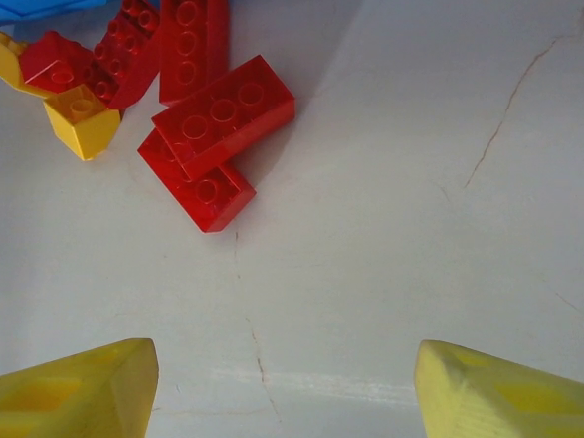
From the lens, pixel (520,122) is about 17.5 centimetres away.
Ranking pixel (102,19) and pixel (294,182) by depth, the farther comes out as pixel (102,19).
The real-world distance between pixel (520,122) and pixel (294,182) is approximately 10.9 centimetres.
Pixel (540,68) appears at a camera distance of 17.3 centimetres.
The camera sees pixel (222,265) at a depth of 22.6 centimetres.
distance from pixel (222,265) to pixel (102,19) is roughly 18.1 centimetres
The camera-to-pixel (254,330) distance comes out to 22.0 centimetres.
